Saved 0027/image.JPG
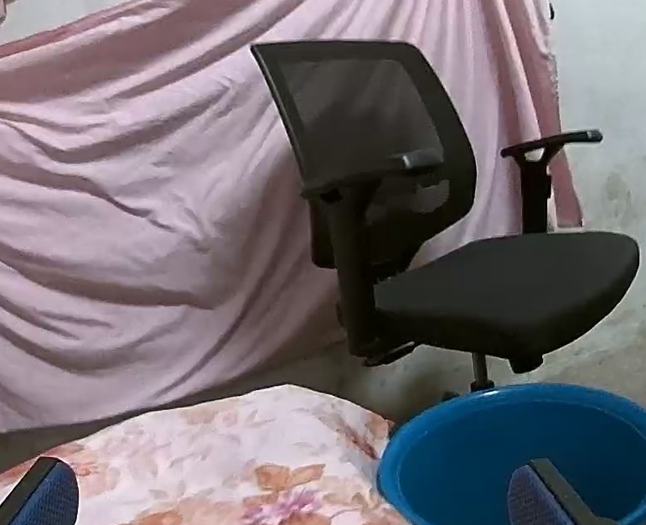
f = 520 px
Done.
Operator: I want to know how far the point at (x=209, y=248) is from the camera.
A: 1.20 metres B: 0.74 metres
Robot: A
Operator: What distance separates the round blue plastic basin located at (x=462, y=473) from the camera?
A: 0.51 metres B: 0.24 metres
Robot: A
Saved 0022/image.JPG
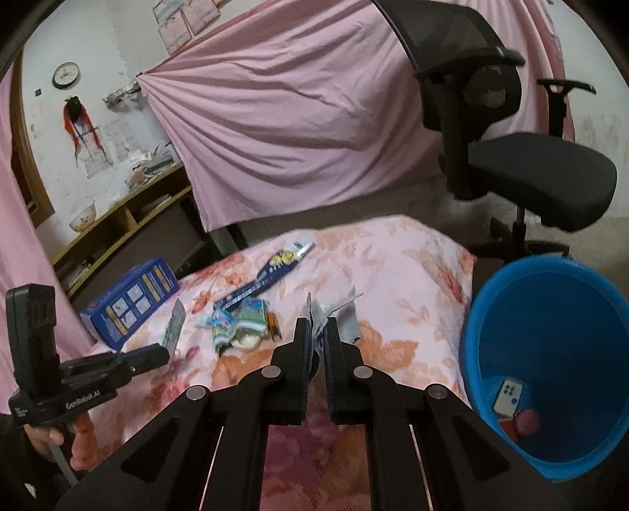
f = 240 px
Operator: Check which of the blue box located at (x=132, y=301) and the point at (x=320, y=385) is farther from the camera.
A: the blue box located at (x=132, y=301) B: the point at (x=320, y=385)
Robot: A
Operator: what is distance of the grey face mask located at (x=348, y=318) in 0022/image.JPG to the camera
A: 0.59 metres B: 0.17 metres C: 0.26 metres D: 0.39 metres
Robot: B
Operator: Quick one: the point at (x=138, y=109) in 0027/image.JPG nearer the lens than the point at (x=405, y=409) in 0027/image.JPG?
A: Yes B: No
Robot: A
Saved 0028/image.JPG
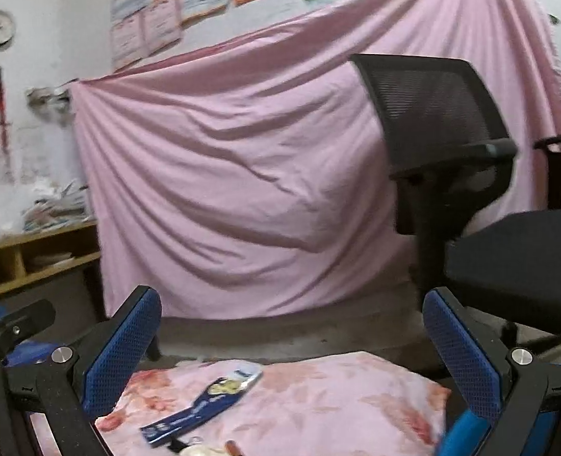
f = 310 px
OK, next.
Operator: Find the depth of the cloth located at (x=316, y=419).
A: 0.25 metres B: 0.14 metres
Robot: A
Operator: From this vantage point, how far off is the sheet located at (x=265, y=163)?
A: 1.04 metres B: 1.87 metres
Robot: A
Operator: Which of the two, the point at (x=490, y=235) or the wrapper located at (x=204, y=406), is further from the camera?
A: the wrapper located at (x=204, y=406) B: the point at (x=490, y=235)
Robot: B
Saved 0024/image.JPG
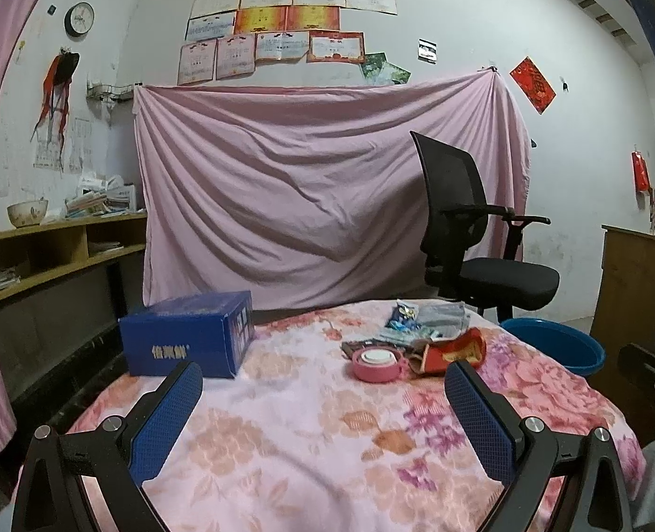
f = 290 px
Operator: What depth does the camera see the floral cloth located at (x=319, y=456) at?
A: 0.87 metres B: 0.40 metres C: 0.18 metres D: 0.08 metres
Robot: C
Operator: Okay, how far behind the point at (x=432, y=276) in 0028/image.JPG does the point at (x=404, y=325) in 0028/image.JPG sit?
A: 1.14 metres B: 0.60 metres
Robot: B
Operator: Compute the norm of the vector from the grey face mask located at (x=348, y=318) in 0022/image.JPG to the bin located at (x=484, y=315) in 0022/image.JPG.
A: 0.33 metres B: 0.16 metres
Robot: B
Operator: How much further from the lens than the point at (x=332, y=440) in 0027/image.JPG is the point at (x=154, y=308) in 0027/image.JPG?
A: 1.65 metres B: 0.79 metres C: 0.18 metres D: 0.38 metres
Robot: B
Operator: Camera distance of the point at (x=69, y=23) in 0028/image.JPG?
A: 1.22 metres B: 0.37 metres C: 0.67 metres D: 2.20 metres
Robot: A
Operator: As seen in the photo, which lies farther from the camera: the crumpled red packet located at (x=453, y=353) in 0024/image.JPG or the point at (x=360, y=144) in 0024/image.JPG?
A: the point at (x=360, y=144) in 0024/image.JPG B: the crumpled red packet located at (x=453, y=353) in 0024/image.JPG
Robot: A
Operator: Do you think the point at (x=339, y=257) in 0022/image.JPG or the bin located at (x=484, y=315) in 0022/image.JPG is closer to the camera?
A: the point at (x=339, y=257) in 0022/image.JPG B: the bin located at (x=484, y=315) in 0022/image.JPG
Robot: B
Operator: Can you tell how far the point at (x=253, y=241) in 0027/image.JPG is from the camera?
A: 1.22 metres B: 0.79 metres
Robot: A
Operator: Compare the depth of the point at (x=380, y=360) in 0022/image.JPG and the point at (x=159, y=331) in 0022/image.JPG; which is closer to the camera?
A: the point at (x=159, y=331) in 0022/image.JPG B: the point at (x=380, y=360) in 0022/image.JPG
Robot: B
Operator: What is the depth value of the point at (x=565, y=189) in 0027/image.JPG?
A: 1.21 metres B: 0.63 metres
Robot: A
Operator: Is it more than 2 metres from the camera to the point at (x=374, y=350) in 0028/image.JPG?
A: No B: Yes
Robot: A
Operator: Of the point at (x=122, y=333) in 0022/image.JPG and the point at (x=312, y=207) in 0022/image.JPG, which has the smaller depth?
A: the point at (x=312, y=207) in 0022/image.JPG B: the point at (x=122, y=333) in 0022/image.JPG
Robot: B
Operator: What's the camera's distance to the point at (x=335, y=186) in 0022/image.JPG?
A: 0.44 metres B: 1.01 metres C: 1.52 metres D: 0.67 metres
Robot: B
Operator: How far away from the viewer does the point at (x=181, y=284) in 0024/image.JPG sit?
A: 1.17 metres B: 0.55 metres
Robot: A
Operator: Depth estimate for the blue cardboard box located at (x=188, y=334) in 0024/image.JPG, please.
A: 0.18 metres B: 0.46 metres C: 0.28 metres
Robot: C
